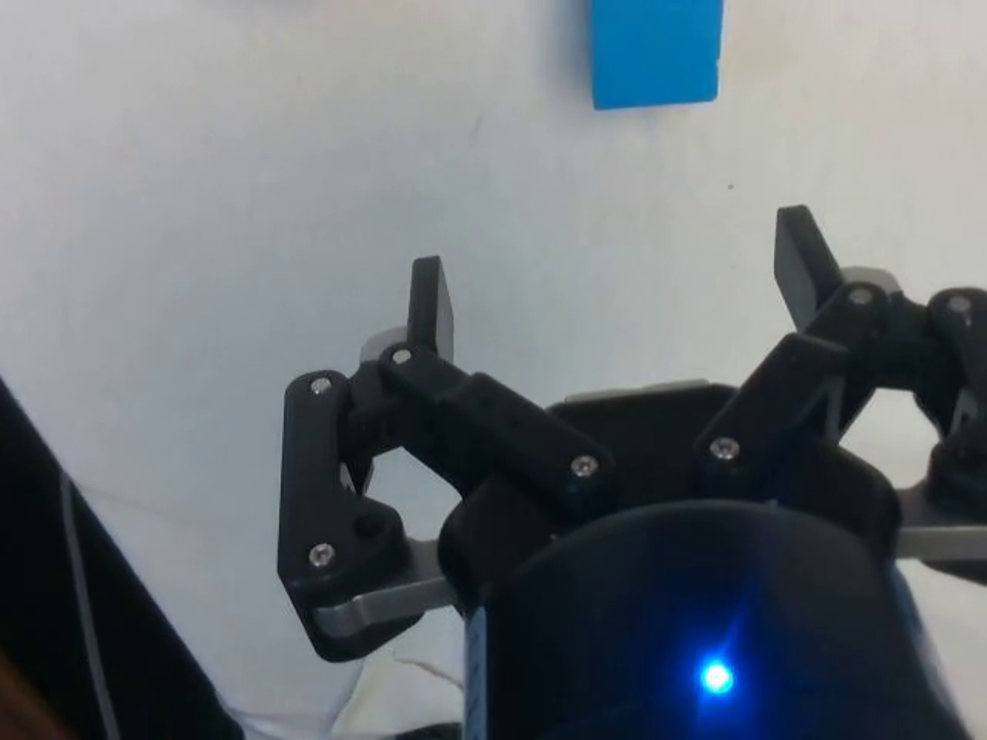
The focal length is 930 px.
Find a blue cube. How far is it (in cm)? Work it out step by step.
Position in the image: (656, 53)
Opposite edges: (589, 55), (719, 55)
Size in pixels = 719 − 589 = 130 px
Physical size ≈ 4.9 cm
Depth = focal length × physical size ÷ size in pixels = 930 × 4.9 ÷ 130 = 35.1 cm
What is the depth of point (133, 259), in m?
0.495
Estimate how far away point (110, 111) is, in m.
0.440
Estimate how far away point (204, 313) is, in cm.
51.6
